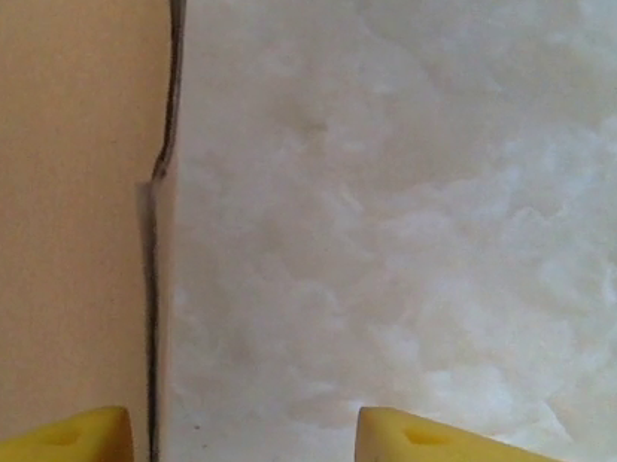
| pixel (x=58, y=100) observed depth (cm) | 21.1 |
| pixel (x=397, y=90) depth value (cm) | 24.1 |
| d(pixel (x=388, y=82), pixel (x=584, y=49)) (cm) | 8.8 |
